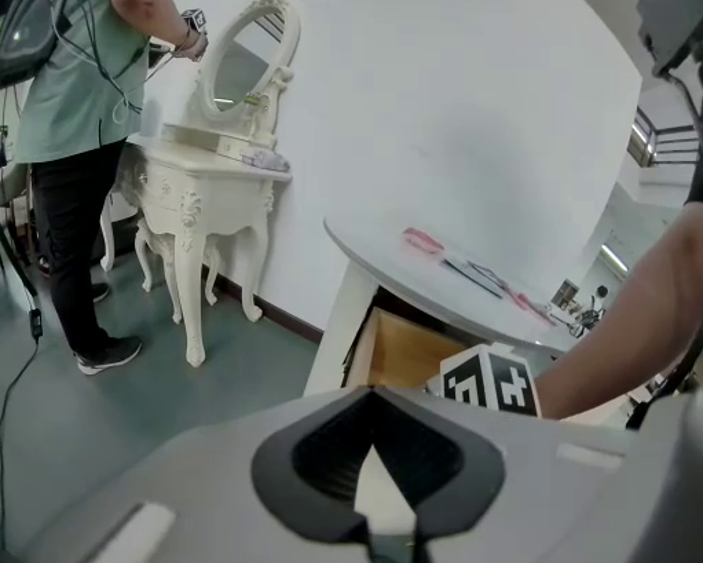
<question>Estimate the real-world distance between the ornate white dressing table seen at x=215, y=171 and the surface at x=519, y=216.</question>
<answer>About 1.014 m.</answer>
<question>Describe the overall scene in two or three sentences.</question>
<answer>A gripper with dark jaws is in the foreground of a room with white walls and a grey-green floor, next to a white table with an open drawer. An arm reaches in from the right near a white block with black square markings, and a few items, some of them pinkish-red, lie on the tabletop. On the left, a person in a light green top and black trousers stands by an ornate white dressing table.</answer>
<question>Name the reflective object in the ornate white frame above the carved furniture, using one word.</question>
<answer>Mirror</answer>
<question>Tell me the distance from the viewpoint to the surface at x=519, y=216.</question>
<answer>About 0.619 m.</answer>
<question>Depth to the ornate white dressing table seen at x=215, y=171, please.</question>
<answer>About 0.498 m.</answer>
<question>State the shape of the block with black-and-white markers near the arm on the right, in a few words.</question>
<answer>Roughly cube-shaped</answer>
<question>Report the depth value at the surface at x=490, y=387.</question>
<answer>About 0.123 m.</answer>
